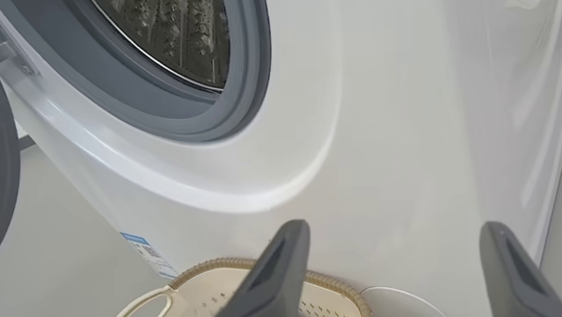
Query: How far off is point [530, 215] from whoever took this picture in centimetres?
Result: 37.1
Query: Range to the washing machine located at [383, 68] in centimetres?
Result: 23.3
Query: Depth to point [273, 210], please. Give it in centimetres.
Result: 39.7
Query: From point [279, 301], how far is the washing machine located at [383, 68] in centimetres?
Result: 17.9
